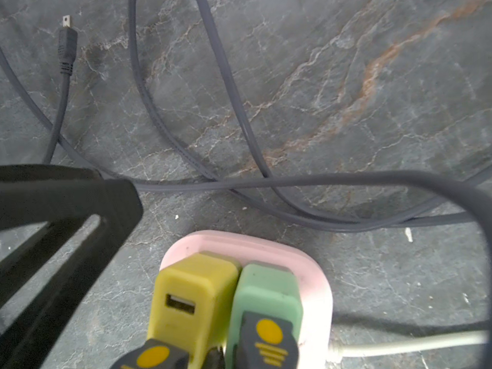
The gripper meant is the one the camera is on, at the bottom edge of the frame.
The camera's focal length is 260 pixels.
Question: How far are the pincers' tips from the pink power strip in cm?
Answer: 5.6

Question: What distance lies between the yellow charger seen at <195, 285> and the tips of the gripper in cm?
Answer: 2.8

Question: Fingertip proximity: the plug seen at <68, 34> or the green charger seen at <268, 295>?
Answer: green charger

